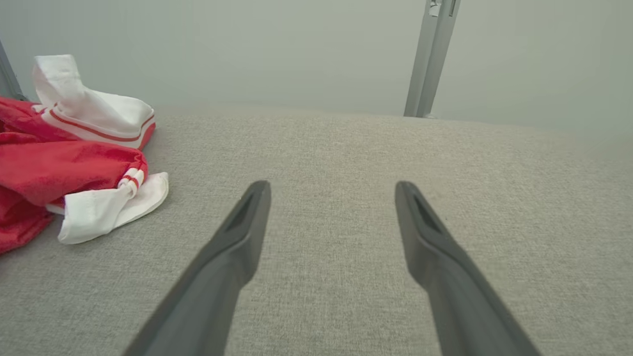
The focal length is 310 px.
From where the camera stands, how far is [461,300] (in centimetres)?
6.9

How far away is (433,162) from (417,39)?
0.446m

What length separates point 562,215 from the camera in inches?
10.08

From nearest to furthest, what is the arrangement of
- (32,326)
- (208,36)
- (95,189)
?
(32,326) → (95,189) → (208,36)

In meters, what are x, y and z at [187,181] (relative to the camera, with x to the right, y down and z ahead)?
(-0.113, 0.003, 0.276)

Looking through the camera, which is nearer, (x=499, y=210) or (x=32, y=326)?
(x=32, y=326)

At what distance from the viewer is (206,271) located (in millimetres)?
75

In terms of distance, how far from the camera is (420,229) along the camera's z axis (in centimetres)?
8.6

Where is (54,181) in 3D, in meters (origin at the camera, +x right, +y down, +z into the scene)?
(-0.172, 0.003, 0.203)

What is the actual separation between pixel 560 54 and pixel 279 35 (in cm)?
61.3

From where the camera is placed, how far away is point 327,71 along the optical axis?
2.277ft

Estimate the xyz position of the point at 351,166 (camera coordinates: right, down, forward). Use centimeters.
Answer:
(3.5, -1.1, 30.4)

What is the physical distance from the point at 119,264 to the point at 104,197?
0.048 metres

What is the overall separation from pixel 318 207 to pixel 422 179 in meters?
0.107

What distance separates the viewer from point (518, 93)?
71.4 cm

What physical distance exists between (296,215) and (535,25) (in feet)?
2.279

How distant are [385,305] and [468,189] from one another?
0.149 m

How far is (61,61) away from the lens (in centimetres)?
21.2

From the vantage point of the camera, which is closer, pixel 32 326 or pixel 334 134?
pixel 32 326

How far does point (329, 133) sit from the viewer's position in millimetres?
359

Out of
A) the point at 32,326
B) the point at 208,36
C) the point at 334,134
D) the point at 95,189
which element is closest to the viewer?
the point at 32,326

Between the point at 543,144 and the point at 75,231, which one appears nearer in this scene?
the point at 75,231

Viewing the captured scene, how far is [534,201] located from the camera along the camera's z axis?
0.271 metres
